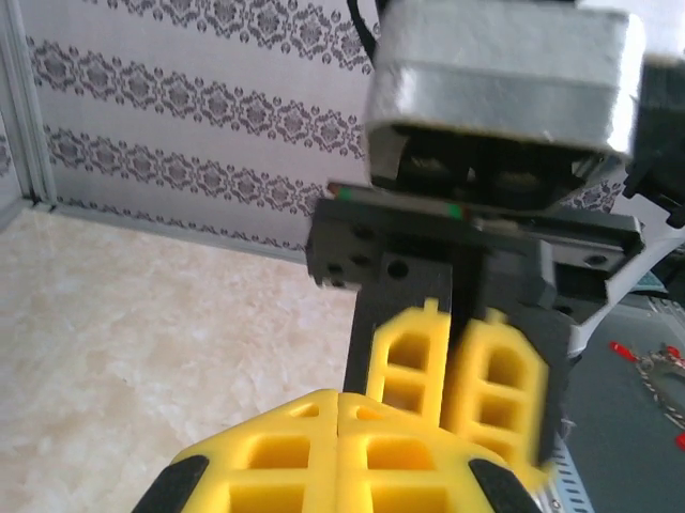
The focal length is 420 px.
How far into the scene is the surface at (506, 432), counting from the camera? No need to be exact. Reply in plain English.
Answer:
I'd estimate 11 cm.
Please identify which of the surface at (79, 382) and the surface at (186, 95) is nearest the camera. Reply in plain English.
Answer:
The surface at (79, 382) is nearer the lens.
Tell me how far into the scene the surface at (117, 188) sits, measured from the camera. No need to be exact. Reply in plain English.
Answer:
The surface at (117, 188) sits about 75 cm away.
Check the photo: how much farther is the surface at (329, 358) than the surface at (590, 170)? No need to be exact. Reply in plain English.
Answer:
50 cm more distance.
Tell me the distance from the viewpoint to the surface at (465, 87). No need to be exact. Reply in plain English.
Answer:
7 cm from the camera.
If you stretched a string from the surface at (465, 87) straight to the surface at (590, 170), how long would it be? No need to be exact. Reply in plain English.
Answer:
The distance is about 3 cm.
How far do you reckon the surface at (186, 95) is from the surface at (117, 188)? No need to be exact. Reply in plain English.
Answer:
Roughly 23 cm.
